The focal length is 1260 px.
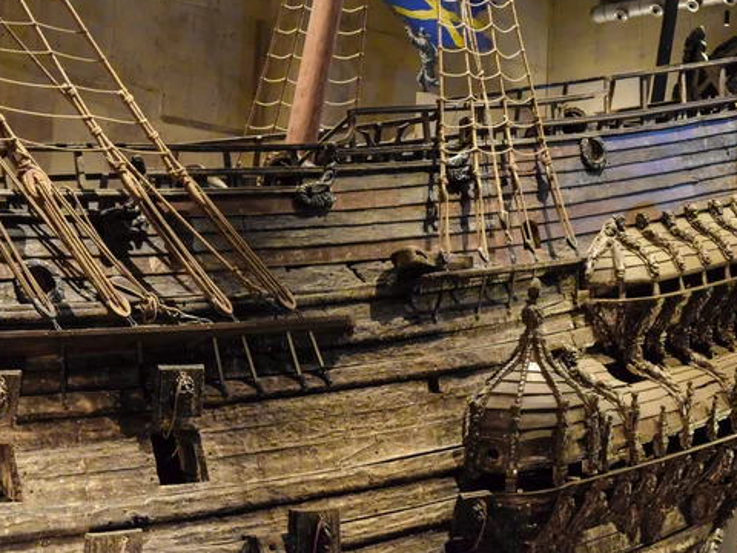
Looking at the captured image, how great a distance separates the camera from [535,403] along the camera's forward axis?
5321 millimetres

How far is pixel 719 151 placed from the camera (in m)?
7.66

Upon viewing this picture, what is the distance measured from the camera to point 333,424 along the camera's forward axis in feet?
17.2

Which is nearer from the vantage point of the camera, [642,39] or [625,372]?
[625,372]

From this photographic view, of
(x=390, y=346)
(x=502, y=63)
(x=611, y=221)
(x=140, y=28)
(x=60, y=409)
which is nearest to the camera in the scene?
(x=60, y=409)

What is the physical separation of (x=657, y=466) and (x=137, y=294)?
8.96ft

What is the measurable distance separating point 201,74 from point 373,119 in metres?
2.07

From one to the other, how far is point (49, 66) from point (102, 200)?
14.1 ft

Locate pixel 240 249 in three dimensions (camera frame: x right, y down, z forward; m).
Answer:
(-0.53, -0.11, 5.24)

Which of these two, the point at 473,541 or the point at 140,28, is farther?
the point at 140,28

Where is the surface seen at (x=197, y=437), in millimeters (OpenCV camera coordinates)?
(-664, 622, 4899)

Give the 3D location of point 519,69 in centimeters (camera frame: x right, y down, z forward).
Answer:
(150, -205, 1249)

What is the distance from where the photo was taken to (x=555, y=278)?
6.42 meters

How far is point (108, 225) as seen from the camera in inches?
202

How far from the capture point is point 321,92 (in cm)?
661

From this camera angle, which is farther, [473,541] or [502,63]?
[502,63]

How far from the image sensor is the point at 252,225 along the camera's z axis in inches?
216

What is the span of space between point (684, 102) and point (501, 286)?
2.23 m

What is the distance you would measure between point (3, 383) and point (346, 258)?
179 centimetres

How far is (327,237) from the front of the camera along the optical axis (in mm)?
5628

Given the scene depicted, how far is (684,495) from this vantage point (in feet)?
21.9

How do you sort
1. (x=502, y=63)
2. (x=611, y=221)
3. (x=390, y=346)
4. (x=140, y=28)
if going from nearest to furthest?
(x=390, y=346), (x=611, y=221), (x=140, y=28), (x=502, y=63)

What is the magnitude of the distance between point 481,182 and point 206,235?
63.3 inches
